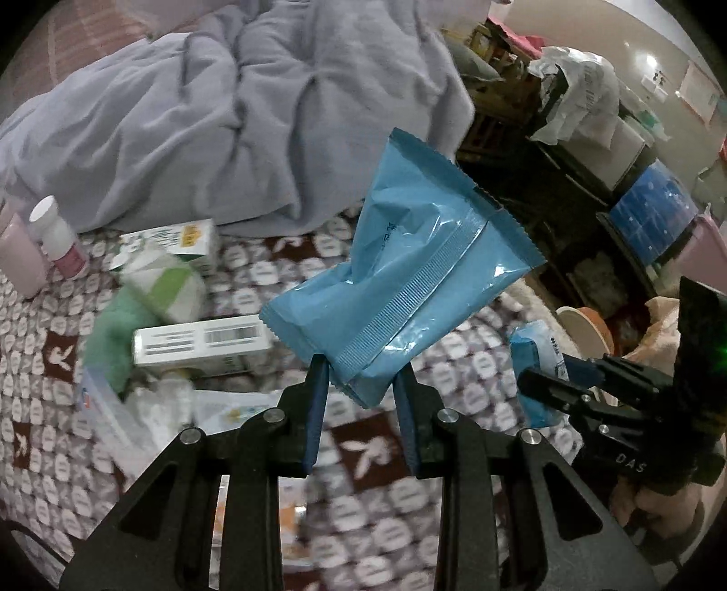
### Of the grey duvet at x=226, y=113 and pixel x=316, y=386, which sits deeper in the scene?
The grey duvet at x=226, y=113 sits farther back.

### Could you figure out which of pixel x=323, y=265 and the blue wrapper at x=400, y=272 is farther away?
Farther: pixel x=323, y=265

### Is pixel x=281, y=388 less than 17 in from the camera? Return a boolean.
True

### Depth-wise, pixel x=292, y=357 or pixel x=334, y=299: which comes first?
Pixel x=334, y=299 is closer.

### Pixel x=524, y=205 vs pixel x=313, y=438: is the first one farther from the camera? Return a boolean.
True

